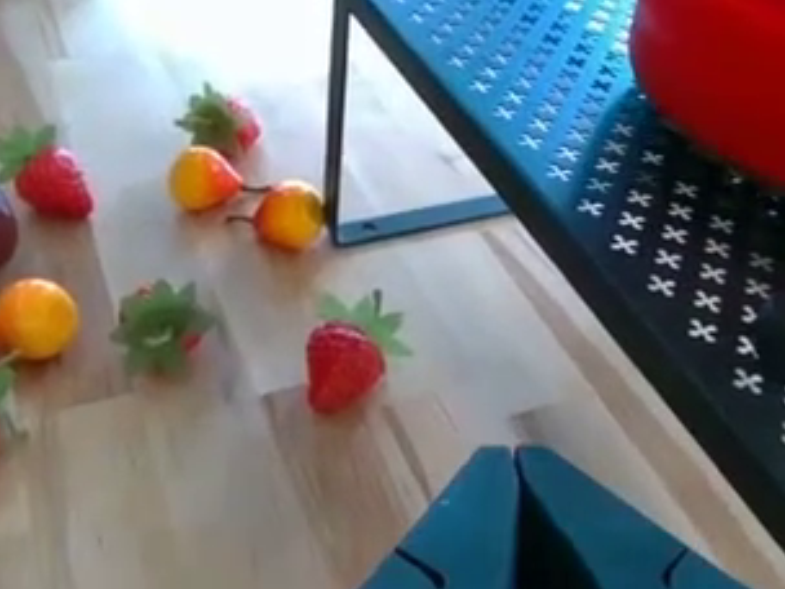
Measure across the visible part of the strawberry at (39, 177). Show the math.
Real size ≈ 4.2 cm
Edge pixels: (24, 131), (52, 214)
Size in pixels = √((52 − 24)² + (214 − 131)²) = 88 px
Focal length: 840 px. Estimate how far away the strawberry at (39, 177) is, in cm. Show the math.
Distance from the camera = focal length × real size ÷ size in pixels = 840 × 4.2 ÷ 88 = 40.1 cm
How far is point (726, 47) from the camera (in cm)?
20.0
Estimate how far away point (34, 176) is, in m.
0.385
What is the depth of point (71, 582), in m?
0.272
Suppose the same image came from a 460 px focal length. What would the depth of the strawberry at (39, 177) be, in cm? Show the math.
Distance from the camera = focal length × real size ÷ size in pixels = 460 × 4.2 ÷ 88 = 22.0 cm
